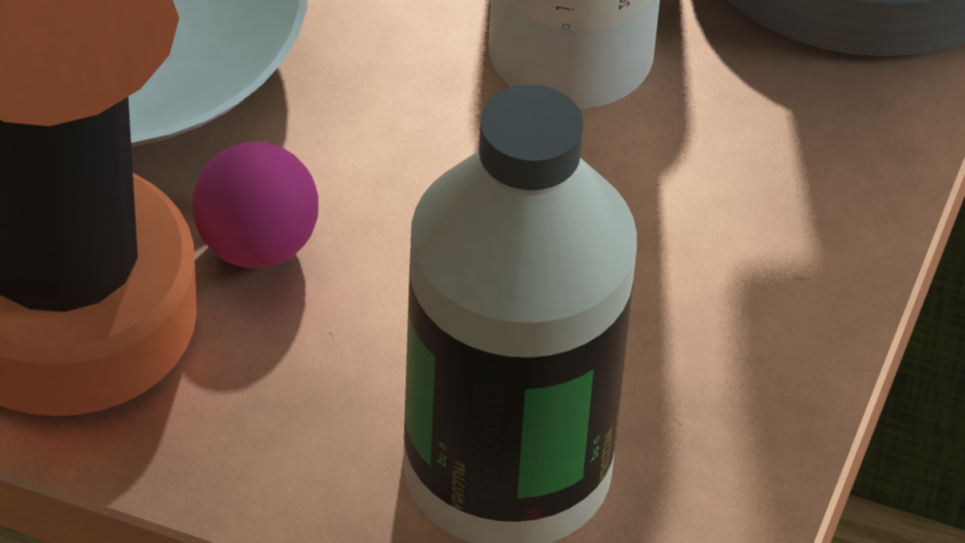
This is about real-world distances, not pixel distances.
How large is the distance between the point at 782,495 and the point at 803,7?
203 mm

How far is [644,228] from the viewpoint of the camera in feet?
3.98

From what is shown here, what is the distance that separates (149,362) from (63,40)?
0.510ft

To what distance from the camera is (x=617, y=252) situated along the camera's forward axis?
1046 millimetres

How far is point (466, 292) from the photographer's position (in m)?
1.04

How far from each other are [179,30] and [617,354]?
0.863ft

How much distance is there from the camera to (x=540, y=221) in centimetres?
102.7

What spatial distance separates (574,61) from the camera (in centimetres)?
123.0

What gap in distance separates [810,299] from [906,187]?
2.51 inches

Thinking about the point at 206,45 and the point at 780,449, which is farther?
the point at 206,45

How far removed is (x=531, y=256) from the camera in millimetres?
1030

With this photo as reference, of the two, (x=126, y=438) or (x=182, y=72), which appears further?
(x=182, y=72)

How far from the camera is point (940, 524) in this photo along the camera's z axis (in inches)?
88.88

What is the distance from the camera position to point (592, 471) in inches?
43.78

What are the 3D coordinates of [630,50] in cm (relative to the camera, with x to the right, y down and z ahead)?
(5.2, -7.8, 123.6)

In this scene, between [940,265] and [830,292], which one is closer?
[830,292]

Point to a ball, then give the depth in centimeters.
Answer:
(255, 204), 116.4 centimeters

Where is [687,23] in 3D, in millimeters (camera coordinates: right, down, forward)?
(75, -90, 1278)
